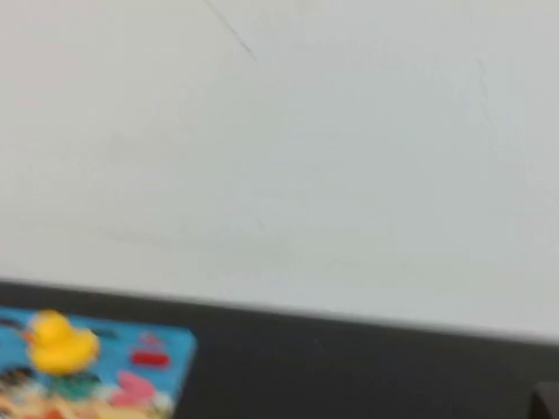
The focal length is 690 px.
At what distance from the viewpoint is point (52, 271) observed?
2.277 feet

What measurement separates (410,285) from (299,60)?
23.6 centimetres

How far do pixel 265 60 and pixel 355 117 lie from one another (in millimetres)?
91

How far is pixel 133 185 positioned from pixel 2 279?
16.5cm

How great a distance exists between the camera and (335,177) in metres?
0.624

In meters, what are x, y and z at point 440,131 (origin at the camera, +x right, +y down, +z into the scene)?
(0.138, -0.067, 0.593)

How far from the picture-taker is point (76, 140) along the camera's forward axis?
2.104ft

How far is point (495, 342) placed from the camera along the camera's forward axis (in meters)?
0.641

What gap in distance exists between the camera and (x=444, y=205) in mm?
619

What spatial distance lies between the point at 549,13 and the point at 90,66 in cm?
38.3

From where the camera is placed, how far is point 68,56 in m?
0.614

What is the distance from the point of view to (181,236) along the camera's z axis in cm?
66.4

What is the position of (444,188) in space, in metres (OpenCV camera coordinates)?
(0.148, -0.019, 0.613)

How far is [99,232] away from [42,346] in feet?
0.536

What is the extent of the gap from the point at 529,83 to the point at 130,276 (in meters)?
0.408

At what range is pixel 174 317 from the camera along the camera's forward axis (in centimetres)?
62.8

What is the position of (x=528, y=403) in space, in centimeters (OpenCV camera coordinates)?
(20.5, 16.0, 55.9)

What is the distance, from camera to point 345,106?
1.960 feet

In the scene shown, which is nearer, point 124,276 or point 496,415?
point 496,415
